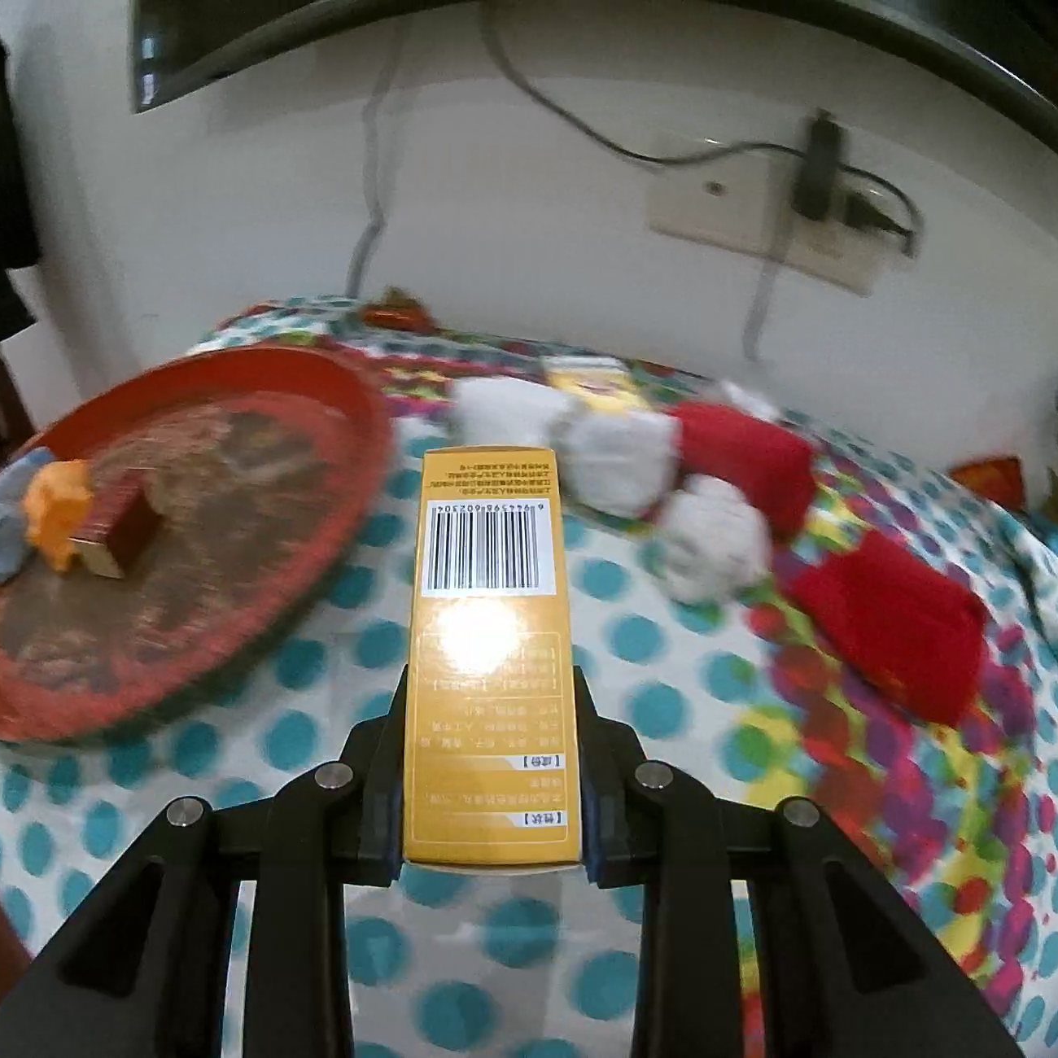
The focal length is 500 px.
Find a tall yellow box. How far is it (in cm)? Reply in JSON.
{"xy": [489, 619], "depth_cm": 9.1}
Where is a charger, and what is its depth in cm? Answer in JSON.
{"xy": [819, 196], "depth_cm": 19.7}
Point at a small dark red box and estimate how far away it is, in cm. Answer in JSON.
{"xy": [123, 530], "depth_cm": 21.4}
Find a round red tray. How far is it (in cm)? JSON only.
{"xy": [298, 587], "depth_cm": 16.7}
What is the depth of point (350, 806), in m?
0.073
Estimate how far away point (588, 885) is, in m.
0.131
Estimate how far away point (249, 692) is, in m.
0.179
